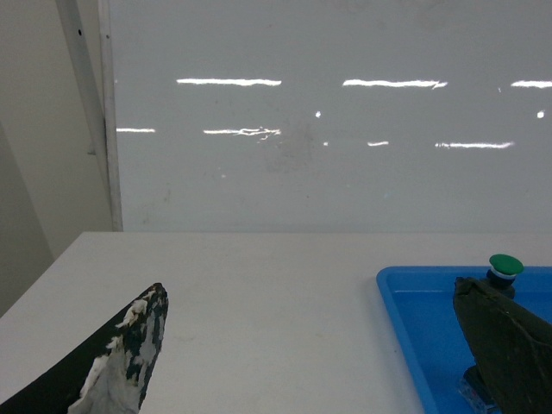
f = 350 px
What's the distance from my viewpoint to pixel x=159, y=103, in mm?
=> 619 millimeters
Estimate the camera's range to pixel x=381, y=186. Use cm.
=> 65.8 centimeters
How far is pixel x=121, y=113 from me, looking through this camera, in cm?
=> 61.9 centimeters
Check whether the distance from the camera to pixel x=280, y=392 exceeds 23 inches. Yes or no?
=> No
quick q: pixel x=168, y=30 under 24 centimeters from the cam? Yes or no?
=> No
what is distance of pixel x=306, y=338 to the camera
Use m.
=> 0.435 meters
